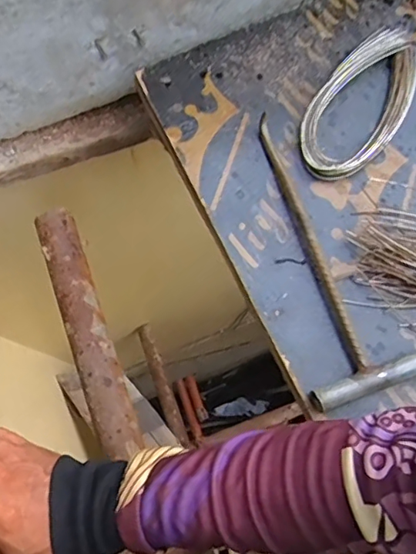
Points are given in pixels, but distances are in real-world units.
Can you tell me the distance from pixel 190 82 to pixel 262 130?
0.094 m

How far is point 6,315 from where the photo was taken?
1.333m

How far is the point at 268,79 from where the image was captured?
559 millimetres

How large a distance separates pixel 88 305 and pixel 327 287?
27.0 centimetres

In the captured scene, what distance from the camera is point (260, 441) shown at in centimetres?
36.1

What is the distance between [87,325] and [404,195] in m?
0.359

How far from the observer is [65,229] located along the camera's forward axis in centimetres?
61.9

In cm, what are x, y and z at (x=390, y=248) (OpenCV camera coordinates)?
(16.9, -2.6, 49.0)

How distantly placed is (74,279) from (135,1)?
0.964ft

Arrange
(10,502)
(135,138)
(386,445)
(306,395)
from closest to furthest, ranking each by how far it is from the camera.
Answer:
1. (386,445)
2. (10,502)
3. (306,395)
4. (135,138)

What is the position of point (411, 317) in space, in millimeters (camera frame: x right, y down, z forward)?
(189, 38, 491)

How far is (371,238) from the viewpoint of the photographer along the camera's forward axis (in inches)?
19.53

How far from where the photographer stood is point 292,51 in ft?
1.868

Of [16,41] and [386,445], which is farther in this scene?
[16,41]

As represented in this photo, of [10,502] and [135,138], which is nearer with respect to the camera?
[10,502]

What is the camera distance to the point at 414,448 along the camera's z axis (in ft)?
0.981

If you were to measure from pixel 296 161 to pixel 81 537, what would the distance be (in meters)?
0.384

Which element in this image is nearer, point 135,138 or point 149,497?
point 149,497

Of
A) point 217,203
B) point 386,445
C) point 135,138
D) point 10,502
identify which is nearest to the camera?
point 386,445

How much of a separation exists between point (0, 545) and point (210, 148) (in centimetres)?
38.7

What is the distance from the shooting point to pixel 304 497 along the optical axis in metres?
0.324

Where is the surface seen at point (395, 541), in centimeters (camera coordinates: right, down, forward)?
(11.3, 15.9, 31.6)

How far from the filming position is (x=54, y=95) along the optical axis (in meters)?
0.567
